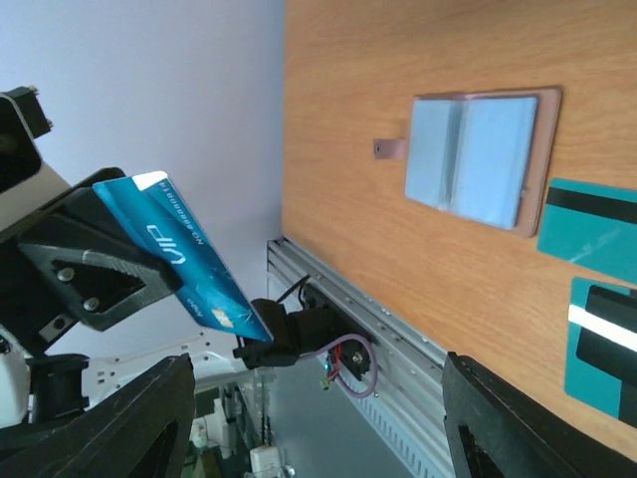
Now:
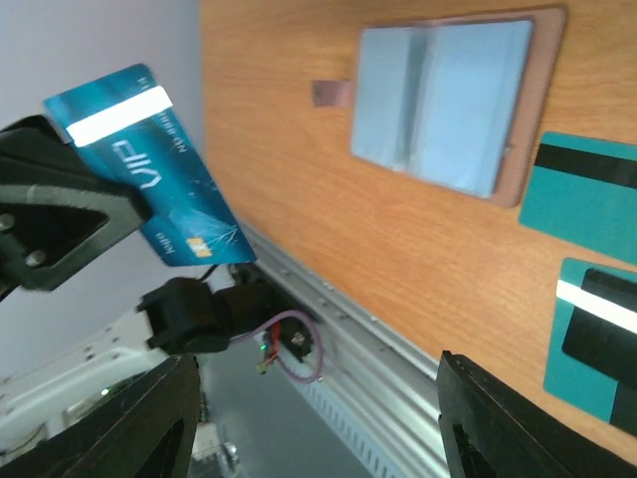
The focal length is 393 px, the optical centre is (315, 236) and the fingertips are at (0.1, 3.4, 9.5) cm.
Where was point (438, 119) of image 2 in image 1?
[471, 169]
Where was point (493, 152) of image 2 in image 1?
[513, 194]
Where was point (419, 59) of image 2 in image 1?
[457, 124]
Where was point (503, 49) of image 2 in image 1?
[517, 118]
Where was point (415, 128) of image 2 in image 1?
[455, 177]
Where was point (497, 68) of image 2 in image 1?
[513, 131]
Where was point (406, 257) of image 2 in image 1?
[450, 281]
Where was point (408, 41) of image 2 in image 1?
[448, 111]
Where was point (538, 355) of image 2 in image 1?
[558, 361]
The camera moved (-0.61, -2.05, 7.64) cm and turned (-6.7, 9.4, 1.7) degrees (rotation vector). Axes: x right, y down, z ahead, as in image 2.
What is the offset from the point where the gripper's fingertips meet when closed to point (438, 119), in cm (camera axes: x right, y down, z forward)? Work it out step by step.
Match in image 1: (471, 169)
Lens distortion: small
With the camera's turn undone = (471, 169) rotated by (6.7, -9.4, -1.7) degrees = (401, 121)
Parallax in x = 401 - 438 = -37 px
Pixels from centre = 401 - 315 = 86 px
Depth = (focal length * move right - pixels from centre * move ahead) / parallax = (393 * (-0.61) - 86 * 7.64) / (-37) = (-239.73 - 657.04) / (-37) = -896.77 / (-37) = 24.2 cm
Right of the camera = (x - centre x) * depth / focal length = (438 - 315) * 24.2 / 393 = 7.6 cm
Down from the camera = (y - centre y) * depth / focal length = (119 - 236) * 24.2 / 393 = -7.2 cm
From the fingertips = (right, down, depth) - fingertips = (7.6, -7.2, 24.2) - (0.1, 3.4, 9.5) = (7.5, -10.6, 14.7) cm
Is that point where the fingertips would close? no
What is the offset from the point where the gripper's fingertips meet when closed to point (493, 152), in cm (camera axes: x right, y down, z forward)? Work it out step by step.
Match in image 1: (513, 194)
Lens distortion: small
With the camera's turn undone = (513, 194) rotated by (6.7, -9.4, -1.7) degrees = (439, 146)
Parallax in x = 439 - 493 = -54 px
Pixels from centre = 439 - 315 = 124 px
Depth = (focal length * move right - pixels from centre * move ahead) / parallax = (393 * (-0.61) - 124 * 7.64) / (-54) = (-239.73 - 947.36) / (-54) = -1187.09 / (-54) = 22.0 cm
Right of the camera = (x - centre x) * depth / focal length = (493 - 315) * 22.0 / 393 = 10.0 cm
Down from the camera = (y - centre y) * depth / focal length = (152 - 236) * 22.0 / 393 = -4.7 cm
From the fingertips = (right, down, depth) - fingertips = (10.0, -4.7, 22.0) - (0.1, 3.4, 9.5) = (9.9, -8.1, 12.5) cm
Is that point where the fingertips would close? no
